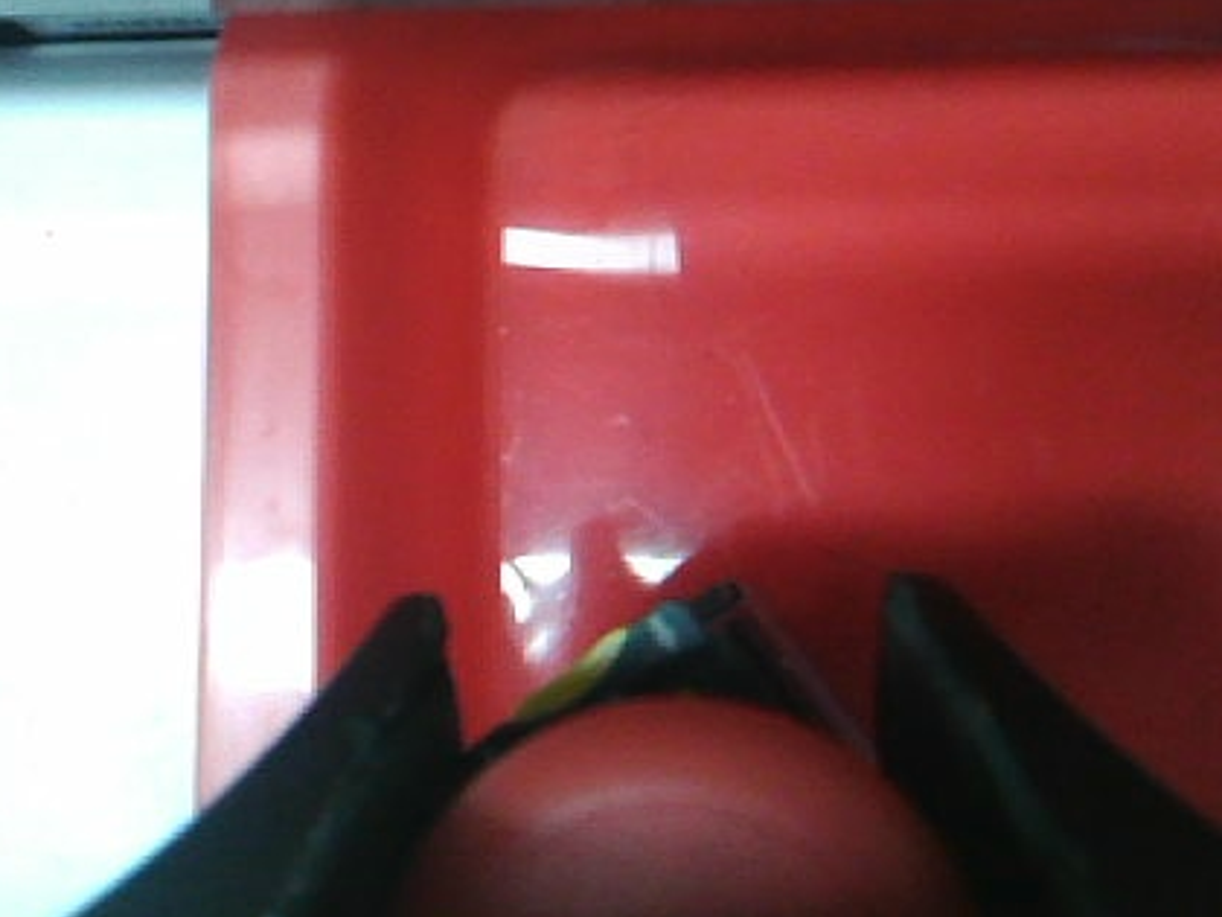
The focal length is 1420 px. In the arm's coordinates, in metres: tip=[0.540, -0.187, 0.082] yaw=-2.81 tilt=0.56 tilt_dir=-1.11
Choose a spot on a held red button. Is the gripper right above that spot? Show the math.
Held red button: pixel (685, 883)
Going straight down, the gripper lands at: (684, 700)
Gap right in the picture ≈ 0.002 m
Gap up in the picture ≈ -0.008 m
Picture right, in the arm's axes = (cos(yaw), sin(yaw)) = (cos(-2.81), sin(-2.81)) = (-0.946, -0.326)
Picture up, in the arm's axes = (-sin(yaw), cos(yaw)) = (0.326, -0.946)
Move = gap right * picture right + gap up * picture up = 0.002 * (-0.946, -0.326) + (-0.008) * (0.326, -0.946) = (-0.005, 0.007) m
Target = tip + move = (0.540, -0.187) + (-0.005, 0.007) = (0.535, -0.180) m
Length of the move = sqrt((-0.005)^2 + 0.007^2) = 0.009 m
Lined up (within 0.02 m)? 0.009 < 0.02, so yes
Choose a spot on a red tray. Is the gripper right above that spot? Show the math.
Red tray: pixel (1043, 289)
Going straight down, the gripper lands at: (684, 700)
Gap right in the picture ≈ 0.040 m
Gap up in the picture ≈ 0.041 m
Picture right, in the arm's axes = (cos(yaw), sin(yaw)) = (cos(-2.81), sin(-2.81)) = (-0.946, -0.326)
Picture up, in the arm's axes = (-sin(yaw), cos(yaw)) = (0.326, -0.946)
Move = gap right * picture right + gap up * picture up = 0.040 * (-0.946, -0.326) + 0.041 * (0.326, -0.946) = (-0.024, -0.052) m
Target = tip + move = (0.540, -0.187) + (-0.024, -0.052) = (0.516, -0.239) m
Length of the move = sqrt((-0.024)^2 + (-0.052)^2) = 0.057 m
Lined up (within 0.02 m)? 0.057 >= 0.02, so no
